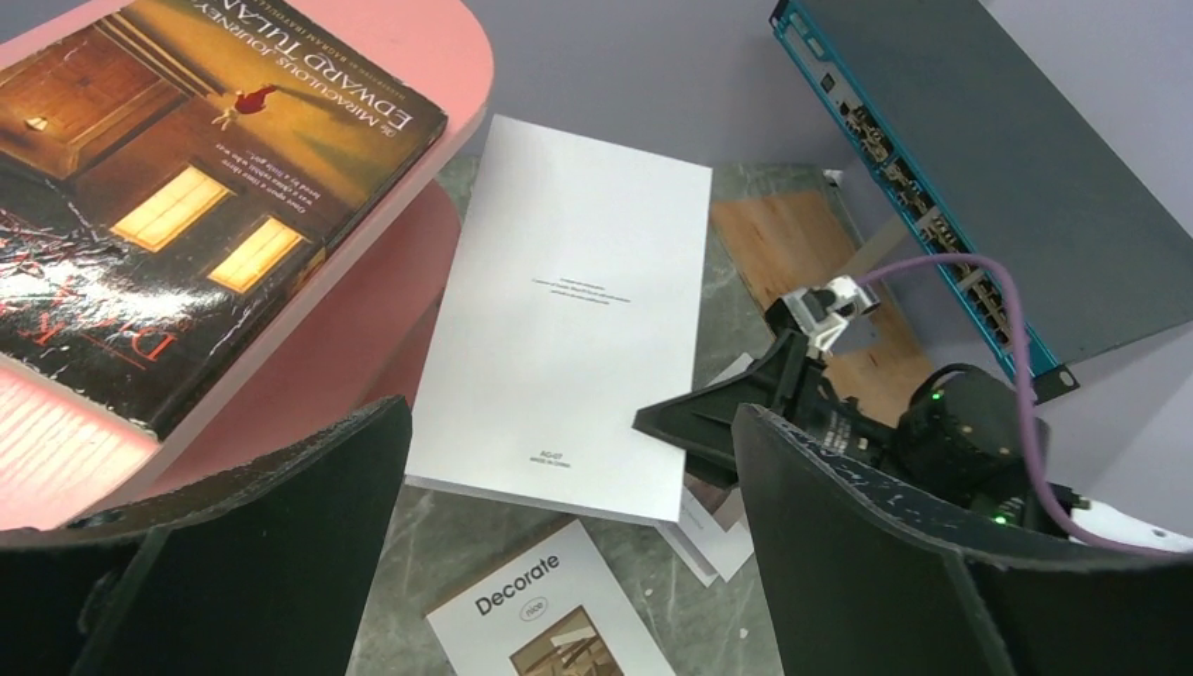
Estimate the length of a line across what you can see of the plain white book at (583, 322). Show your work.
True size ≈ 17.2 cm
Endpoints: (443, 298), (694, 342)
Apparent size = √((694 − 443)² + (342 − 298)²) = 255 px
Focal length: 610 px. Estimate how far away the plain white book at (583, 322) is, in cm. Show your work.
Depth = focal length × true size ÷ apparent size = 610 × 17.2 ÷ 255 = 41.1 cm
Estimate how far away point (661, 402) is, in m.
0.402
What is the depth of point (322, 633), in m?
0.104
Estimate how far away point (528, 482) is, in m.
0.372
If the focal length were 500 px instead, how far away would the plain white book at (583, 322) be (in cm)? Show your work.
Depth = focal length × true size ÷ apparent size = 500 × 17.2 ÷ 255 = 33.7 cm
